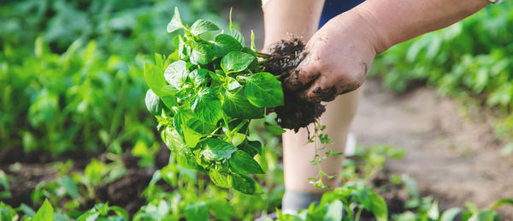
more distant of the clump of soil at 292,98 / the spot at 312,14: spot at 312,14
estimated depth of the green leaf at 239,105 (centimeters): 58.6
depth of the spot at 410,1 (centimeters): 60.2
sensor-to-spot at 189,92 distance (centimeters): 60.2
dist the green leaf at 239,105 to the clump of soil at 292,98 (centimeters): 7.7
dist the spot at 312,14 to the spot at 189,92 (centimeters): 25.8
